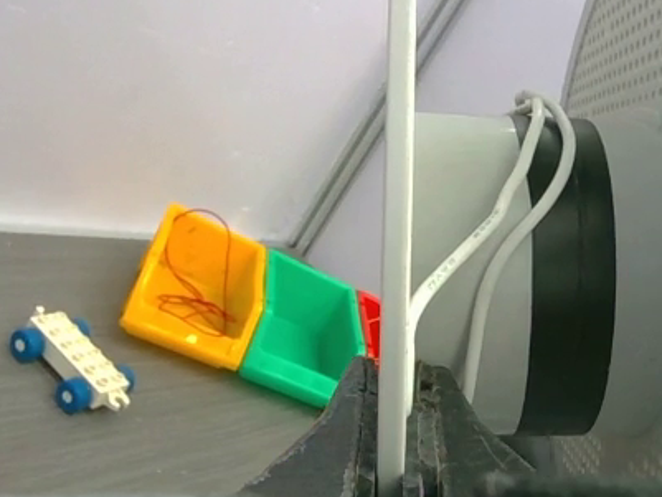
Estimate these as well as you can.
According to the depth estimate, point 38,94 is 73.4cm from the camera.
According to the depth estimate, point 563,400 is 15.6cm from the camera.
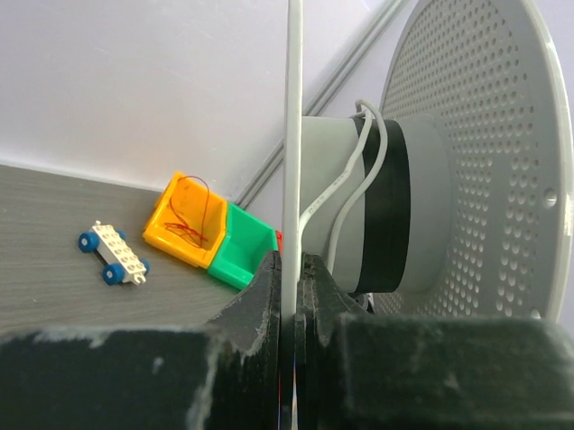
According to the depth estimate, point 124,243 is 58.3cm from the camera.
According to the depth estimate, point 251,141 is 96.1cm from the camera.
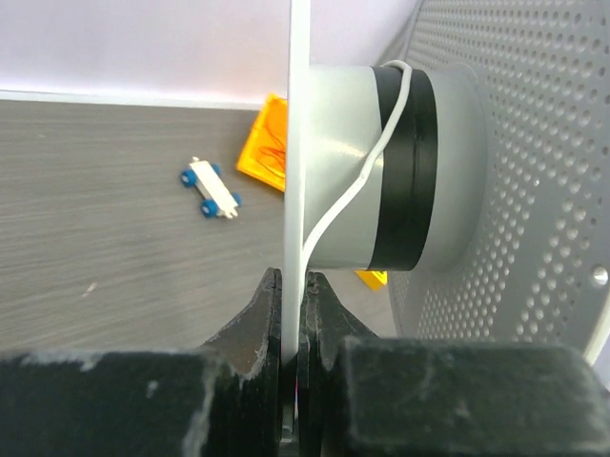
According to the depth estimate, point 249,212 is 70.6cm from the camera.
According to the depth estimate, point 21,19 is 55.3cm from the camera.
